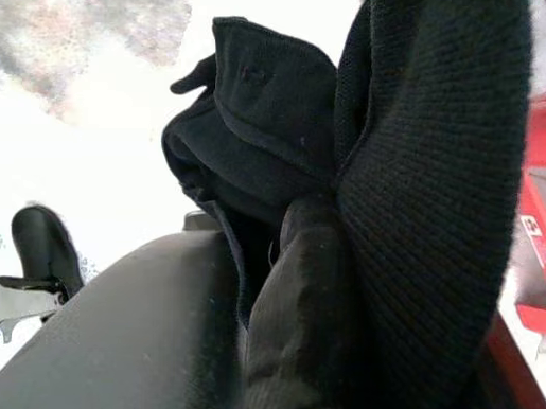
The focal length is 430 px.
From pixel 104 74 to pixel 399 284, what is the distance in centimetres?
62.9

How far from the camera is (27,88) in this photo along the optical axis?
1.972ft

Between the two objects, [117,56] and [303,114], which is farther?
[117,56]

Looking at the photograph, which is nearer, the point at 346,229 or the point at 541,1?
the point at 346,229

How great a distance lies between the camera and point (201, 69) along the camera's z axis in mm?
156

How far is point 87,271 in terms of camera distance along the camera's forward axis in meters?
0.626

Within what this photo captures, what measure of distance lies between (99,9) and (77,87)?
4.45 inches

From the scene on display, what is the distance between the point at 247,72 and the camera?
4.84 inches

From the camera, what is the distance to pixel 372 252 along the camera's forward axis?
6.4 cm

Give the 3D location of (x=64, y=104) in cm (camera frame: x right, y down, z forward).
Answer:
(-29.3, -14.1, 60.4)

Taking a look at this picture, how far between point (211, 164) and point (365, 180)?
70mm

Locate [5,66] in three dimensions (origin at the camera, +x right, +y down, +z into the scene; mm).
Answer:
(-372, -193, 598)

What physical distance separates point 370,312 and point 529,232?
1.843 feet

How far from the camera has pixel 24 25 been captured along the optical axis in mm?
594

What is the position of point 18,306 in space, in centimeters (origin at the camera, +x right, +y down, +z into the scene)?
(-29.3, 11.8, 50.6)

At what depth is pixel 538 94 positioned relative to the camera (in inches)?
24.74

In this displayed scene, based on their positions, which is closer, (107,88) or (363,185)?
(363,185)

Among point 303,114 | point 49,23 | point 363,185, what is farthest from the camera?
point 49,23

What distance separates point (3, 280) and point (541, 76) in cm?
79.3

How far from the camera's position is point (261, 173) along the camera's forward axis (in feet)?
0.376

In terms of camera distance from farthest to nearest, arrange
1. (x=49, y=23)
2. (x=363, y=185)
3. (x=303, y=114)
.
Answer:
1. (x=49, y=23)
2. (x=303, y=114)
3. (x=363, y=185)

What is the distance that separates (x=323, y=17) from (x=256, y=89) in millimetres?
543

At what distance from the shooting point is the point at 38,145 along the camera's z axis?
1.996ft
